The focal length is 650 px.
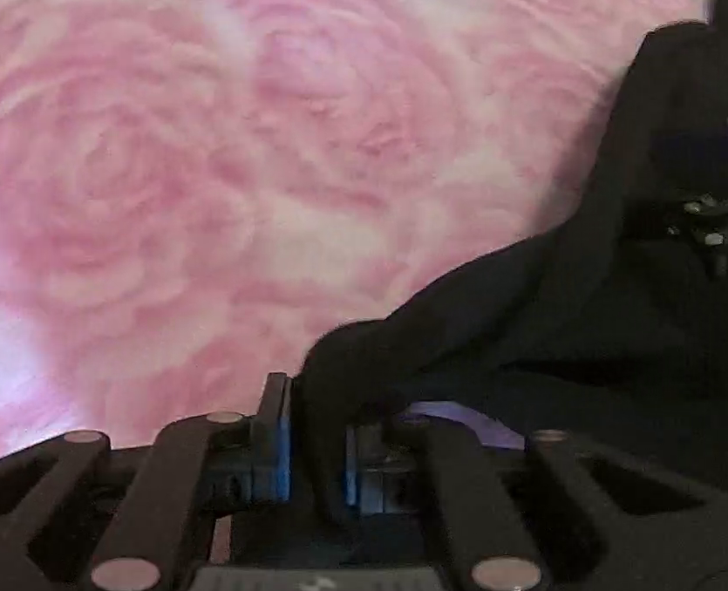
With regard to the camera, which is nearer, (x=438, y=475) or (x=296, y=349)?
(x=438, y=475)

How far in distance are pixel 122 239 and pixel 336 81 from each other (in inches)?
4.42

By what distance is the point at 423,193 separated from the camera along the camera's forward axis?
251mm

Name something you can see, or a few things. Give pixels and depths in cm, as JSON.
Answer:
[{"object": "blanket", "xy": [120, 165], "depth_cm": 21.1}, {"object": "black garment", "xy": [582, 304], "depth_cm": 21.5}]

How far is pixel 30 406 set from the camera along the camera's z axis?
0.17 metres

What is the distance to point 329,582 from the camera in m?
0.06

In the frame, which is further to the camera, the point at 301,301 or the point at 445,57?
the point at 445,57

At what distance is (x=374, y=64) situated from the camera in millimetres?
266

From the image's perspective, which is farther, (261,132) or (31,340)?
(261,132)

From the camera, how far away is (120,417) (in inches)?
7.23

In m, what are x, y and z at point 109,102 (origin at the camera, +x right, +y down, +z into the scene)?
(-0.094, -0.071, 0.217)

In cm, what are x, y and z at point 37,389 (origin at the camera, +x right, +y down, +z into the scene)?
(-9.9, 3.1, 17.7)

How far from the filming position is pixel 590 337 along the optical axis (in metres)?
0.22

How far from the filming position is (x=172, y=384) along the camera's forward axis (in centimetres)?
19.3

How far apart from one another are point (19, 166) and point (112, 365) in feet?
0.26

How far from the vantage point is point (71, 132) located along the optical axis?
0.681 ft

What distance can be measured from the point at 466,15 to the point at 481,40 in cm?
1.6

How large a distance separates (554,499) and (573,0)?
0.33 metres
